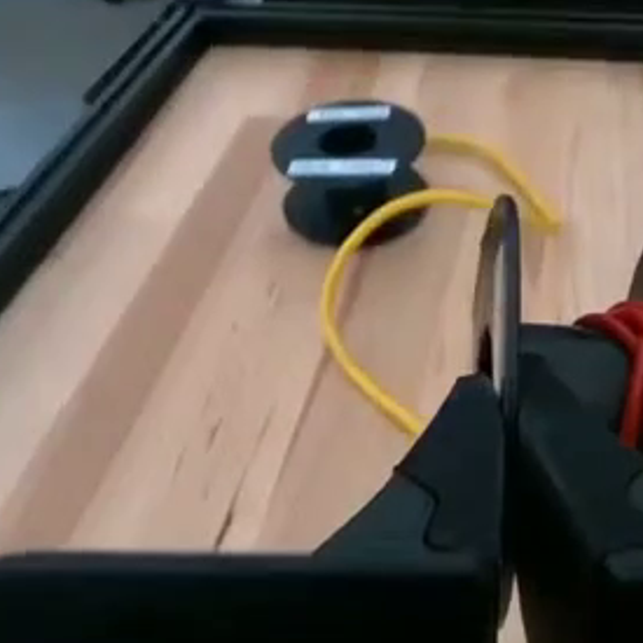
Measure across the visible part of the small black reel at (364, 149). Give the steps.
Real span ≈ 7.3 cm
Opposite edges: (283, 203), (414, 117)
Span in the image = √((414 − 283)² + (203 − 117)²) = 157 px
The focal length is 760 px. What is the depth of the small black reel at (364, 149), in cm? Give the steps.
Depth = focal length × real span / span in the image = 760 × 7.3 / 157 = 35.3 cm
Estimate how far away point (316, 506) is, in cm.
24.3
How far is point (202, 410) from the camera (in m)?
0.27
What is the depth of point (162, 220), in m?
0.35
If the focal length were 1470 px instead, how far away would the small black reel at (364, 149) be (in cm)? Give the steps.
Depth = focal length × real span / span in the image = 1470 × 7.3 / 157 = 68.4 cm
